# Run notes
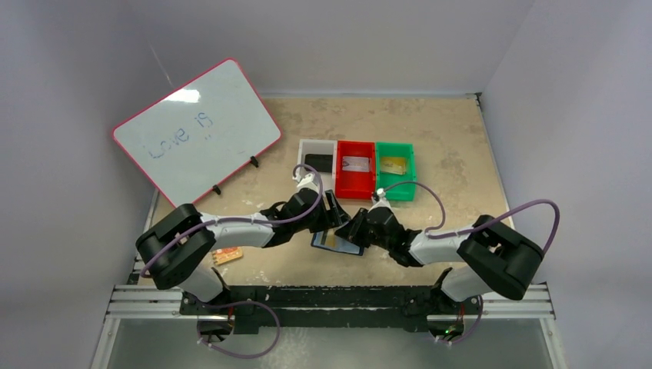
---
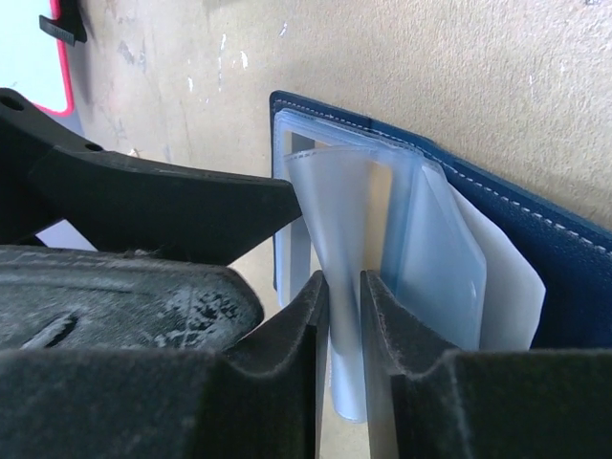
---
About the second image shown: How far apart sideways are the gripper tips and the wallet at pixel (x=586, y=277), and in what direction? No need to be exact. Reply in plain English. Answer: Close to 2 in right.
